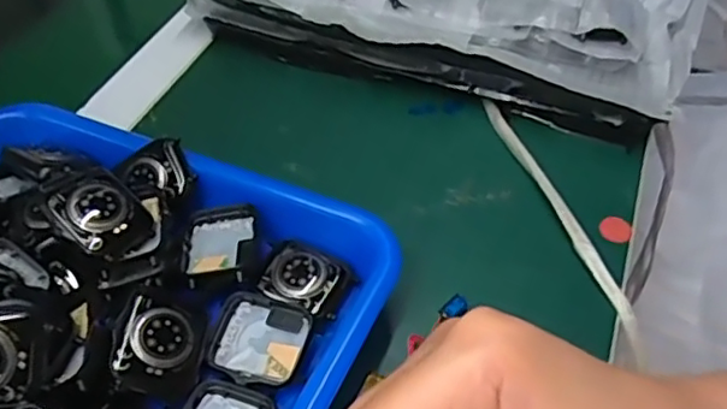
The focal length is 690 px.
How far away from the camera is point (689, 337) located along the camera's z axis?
0.68 m

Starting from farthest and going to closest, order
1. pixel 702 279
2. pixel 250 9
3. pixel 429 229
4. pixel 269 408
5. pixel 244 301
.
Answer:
1. pixel 702 279
2. pixel 250 9
3. pixel 429 229
4. pixel 244 301
5. pixel 269 408

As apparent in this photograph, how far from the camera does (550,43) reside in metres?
0.39

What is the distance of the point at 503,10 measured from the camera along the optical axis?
401 millimetres

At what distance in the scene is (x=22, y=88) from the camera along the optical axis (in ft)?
5.97

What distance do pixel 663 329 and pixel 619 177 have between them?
35.7cm

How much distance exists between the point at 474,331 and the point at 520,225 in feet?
0.66

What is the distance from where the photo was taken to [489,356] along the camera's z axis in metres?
0.18

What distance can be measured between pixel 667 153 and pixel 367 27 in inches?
8.30

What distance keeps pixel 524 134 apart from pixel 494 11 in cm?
7.4

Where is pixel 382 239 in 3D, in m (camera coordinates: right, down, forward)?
(0.008, 0.016, 0.315)

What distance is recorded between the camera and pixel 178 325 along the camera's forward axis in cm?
28.3

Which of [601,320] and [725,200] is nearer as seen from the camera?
[601,320]

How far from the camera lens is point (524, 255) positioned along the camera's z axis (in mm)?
365

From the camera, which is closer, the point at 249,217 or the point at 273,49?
the point at 249,217

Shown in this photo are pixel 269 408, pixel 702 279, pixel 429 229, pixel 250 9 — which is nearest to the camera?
pixel 269 408

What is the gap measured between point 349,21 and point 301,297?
183 millimetres

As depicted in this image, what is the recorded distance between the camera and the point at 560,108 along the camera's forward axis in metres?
0.41

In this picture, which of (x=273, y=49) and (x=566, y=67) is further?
(x=273, y=49)

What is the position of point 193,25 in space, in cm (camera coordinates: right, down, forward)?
(-11.5, -12.1, 47.1)

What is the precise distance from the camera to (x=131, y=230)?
1.009 ft

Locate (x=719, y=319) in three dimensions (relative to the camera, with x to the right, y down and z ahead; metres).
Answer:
(0.327, 0.106, 0.638)

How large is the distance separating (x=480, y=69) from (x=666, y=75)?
4.09 inches
